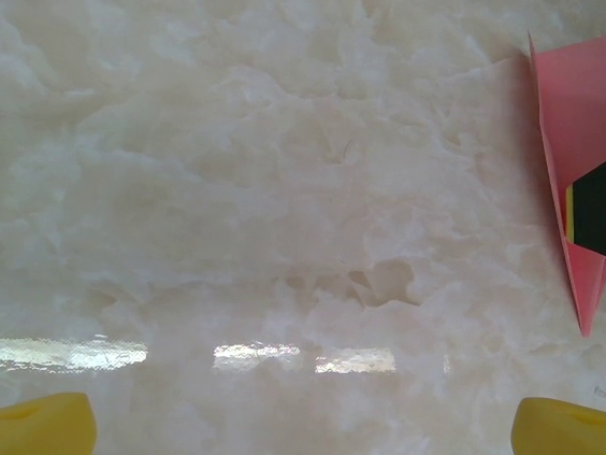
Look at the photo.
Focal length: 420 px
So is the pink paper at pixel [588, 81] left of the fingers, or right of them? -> Right.
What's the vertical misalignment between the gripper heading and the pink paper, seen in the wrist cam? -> Up: 58 millimeters.
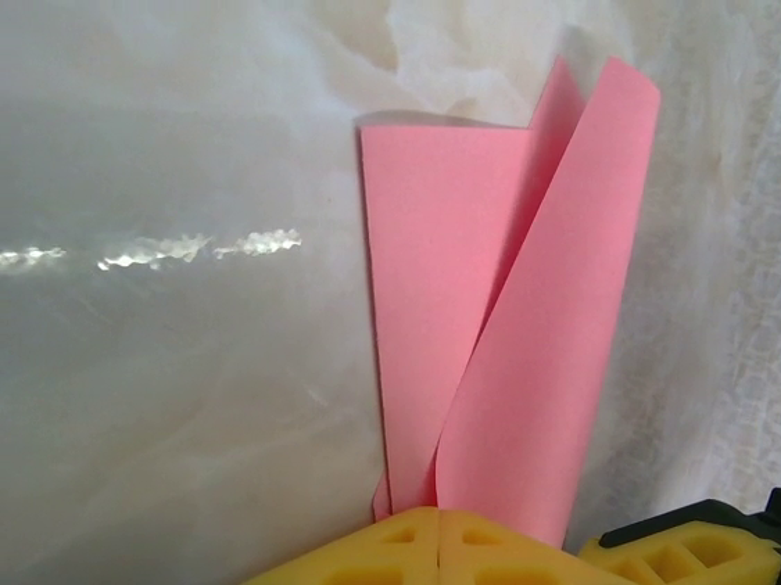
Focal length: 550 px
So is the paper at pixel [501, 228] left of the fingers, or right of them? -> Right.
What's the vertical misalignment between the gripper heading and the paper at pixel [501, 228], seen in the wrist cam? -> Up: 47 millimeters.
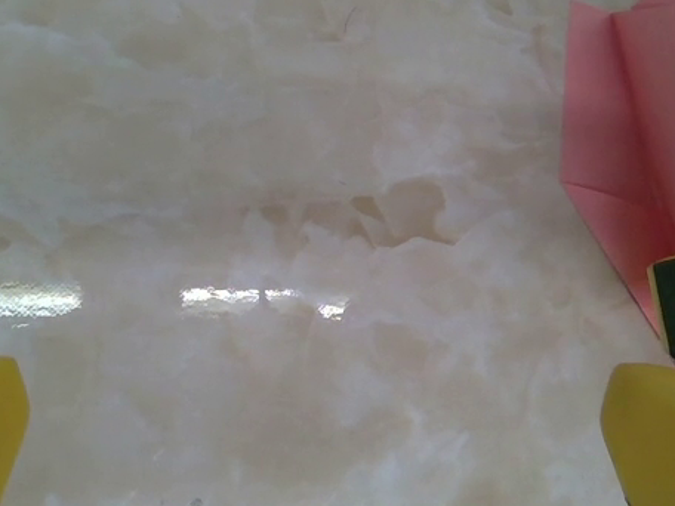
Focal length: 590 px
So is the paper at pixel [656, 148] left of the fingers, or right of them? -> Right.
